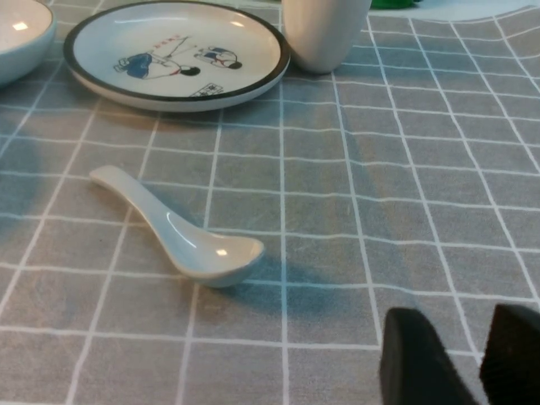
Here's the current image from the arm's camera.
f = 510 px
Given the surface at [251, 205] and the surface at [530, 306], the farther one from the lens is the surface at [251, 205].
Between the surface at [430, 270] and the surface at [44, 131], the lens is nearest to the surface at [430, 270].
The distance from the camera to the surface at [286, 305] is 0.275 metres.
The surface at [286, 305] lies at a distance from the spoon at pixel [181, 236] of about 0.072 metres.
